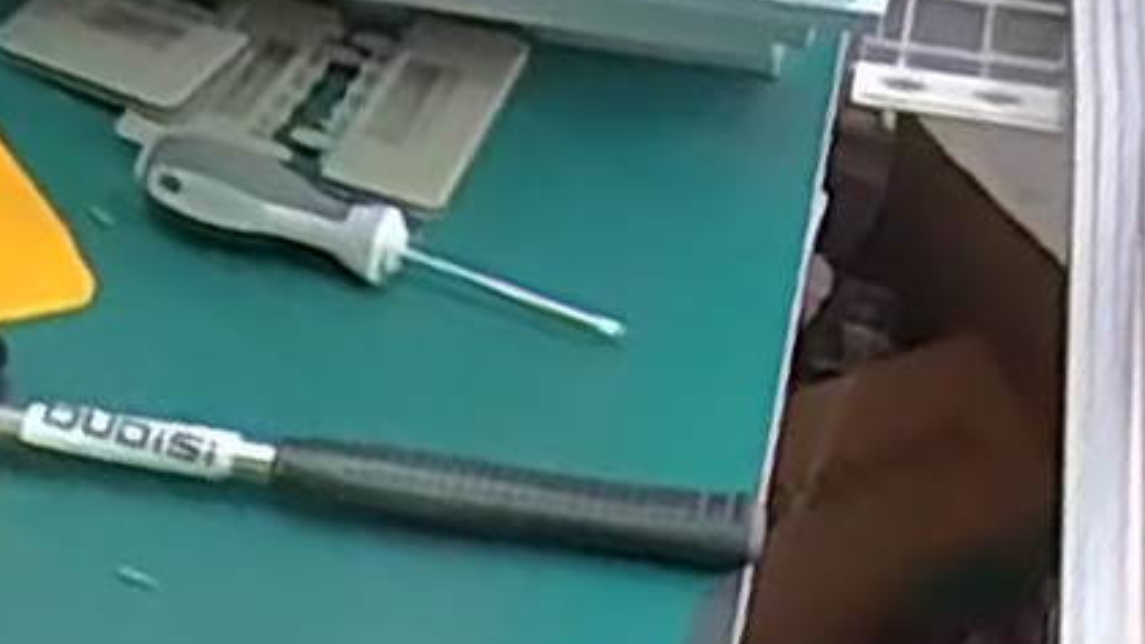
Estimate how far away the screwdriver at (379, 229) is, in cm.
61.5
